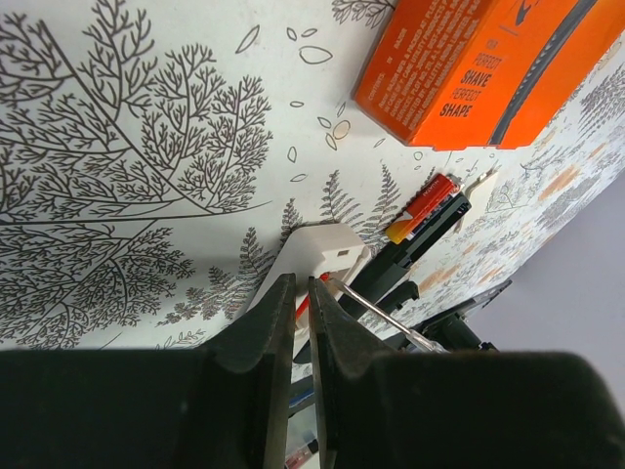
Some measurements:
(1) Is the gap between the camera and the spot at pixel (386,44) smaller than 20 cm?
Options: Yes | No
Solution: Yes
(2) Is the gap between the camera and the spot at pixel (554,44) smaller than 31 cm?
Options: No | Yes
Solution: Yes
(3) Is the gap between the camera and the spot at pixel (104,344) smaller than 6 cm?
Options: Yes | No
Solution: No
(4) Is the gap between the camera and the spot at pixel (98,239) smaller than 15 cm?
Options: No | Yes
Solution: Yes
